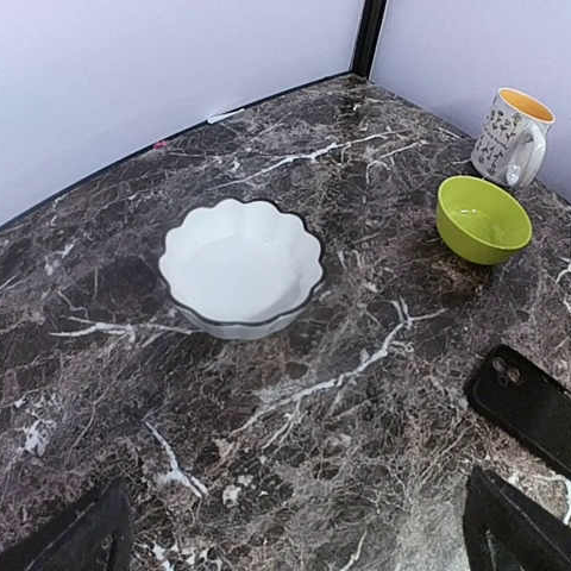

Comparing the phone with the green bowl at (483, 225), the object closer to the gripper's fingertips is the phone.
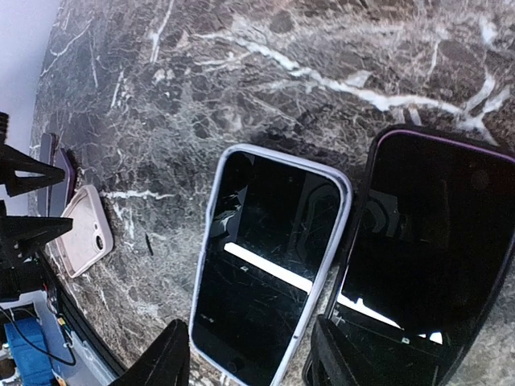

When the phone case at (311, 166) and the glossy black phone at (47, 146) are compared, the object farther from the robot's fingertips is the glossy black phone.
